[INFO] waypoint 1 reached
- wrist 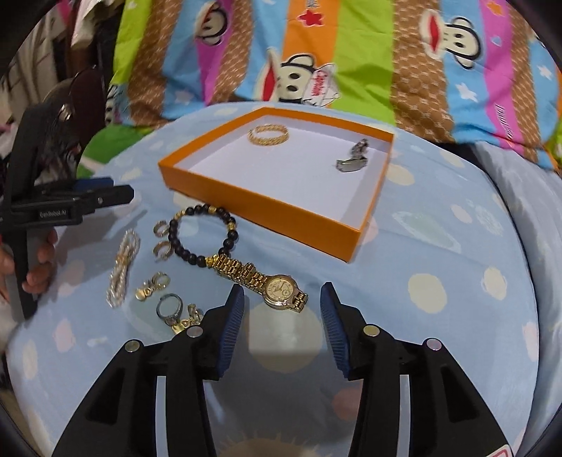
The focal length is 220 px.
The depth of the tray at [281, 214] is 15 cm.
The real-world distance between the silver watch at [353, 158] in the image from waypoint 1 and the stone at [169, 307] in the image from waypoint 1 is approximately 24 cm.
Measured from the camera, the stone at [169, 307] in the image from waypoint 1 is 13 cm away.
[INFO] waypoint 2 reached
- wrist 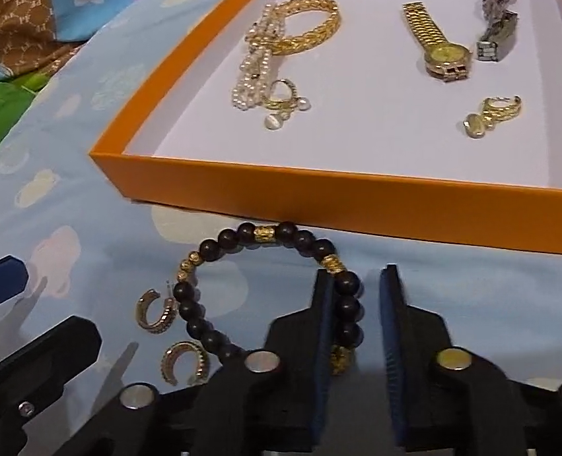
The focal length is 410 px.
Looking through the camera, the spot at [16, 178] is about 26 cm away.
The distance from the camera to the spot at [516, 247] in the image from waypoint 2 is 11 cm.
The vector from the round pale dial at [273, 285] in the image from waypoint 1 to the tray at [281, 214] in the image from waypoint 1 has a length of 5 cm.
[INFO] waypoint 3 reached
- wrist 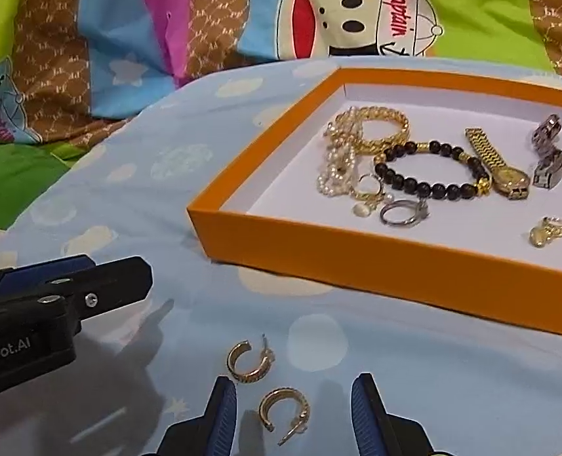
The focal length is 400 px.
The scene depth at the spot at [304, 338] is 16 cm.
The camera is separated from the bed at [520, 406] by 11 cm.
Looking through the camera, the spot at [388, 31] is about 46 cm away.
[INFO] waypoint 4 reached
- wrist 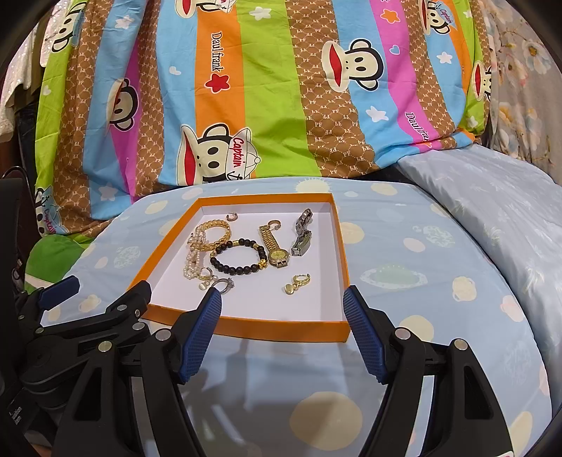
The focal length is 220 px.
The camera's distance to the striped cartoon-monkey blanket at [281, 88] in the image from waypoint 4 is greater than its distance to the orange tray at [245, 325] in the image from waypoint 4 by 32 cm.
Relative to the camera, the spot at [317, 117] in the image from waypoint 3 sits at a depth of 29 cm.
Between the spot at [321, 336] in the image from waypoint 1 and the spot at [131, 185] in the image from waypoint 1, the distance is 28 cm.
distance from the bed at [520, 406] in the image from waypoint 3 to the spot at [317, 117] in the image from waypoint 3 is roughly 23 cm
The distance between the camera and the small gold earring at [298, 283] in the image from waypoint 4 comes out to 21 cm.
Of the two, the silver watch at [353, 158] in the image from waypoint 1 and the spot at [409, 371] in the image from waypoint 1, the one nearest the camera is the spot at [409, 371] in the image from waypoint 1.
